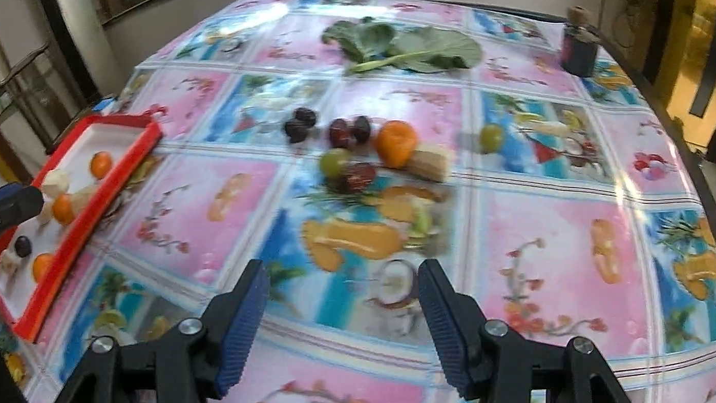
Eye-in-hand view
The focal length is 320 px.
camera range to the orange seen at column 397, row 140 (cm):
22.7
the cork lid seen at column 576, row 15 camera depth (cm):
27.2
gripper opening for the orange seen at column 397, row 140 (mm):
29
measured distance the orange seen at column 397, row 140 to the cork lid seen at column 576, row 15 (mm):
323
